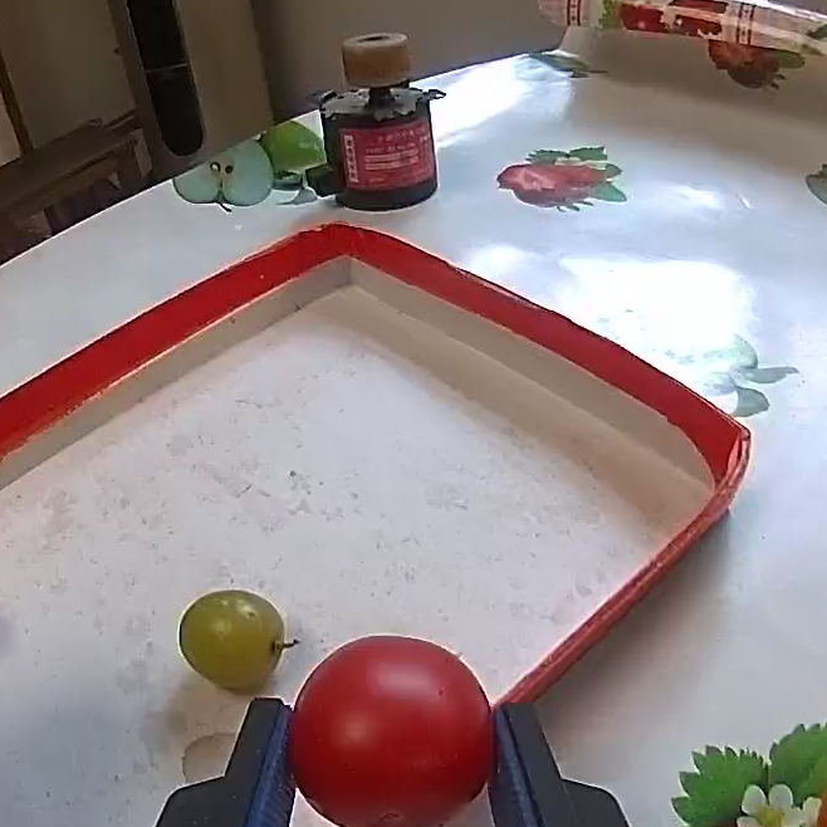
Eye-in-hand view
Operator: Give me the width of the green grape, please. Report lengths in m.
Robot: 0.03
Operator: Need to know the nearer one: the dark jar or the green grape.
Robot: green grape
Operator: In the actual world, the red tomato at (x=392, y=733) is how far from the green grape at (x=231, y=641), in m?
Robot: 0.10
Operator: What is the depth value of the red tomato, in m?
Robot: 0.10
